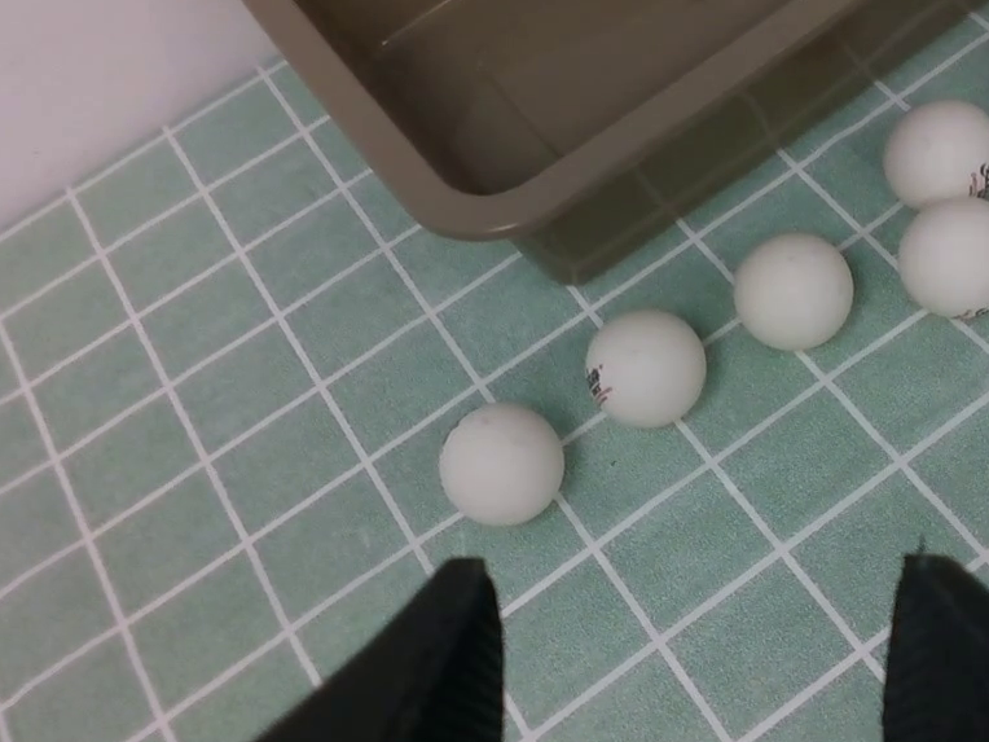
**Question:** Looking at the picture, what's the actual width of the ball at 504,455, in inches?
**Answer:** about 1.5 inches

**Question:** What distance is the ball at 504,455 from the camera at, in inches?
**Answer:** about 14.4 inches

